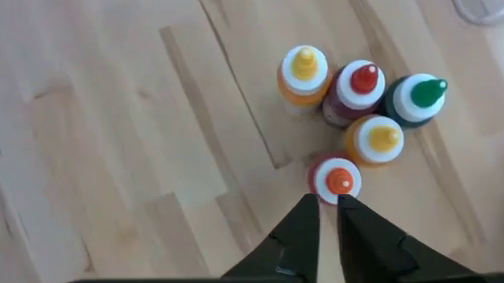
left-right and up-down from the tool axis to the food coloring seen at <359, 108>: Right: 2.4 cm, up: 1.4 cm
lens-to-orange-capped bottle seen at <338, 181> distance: 18.4 cm
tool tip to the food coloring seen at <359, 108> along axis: 10.1 cm
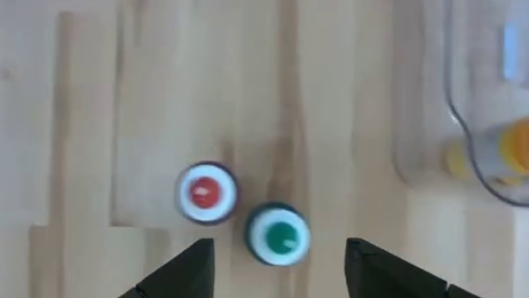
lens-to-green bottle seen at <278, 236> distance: 17.8 cm
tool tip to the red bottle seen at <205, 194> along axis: 6.9 cm
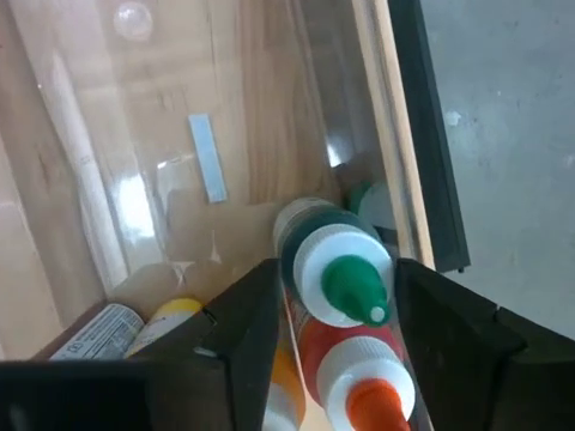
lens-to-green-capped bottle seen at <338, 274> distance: 10.1 cm
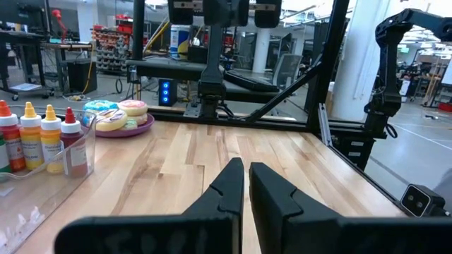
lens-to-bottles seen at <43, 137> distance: 38.2 cm
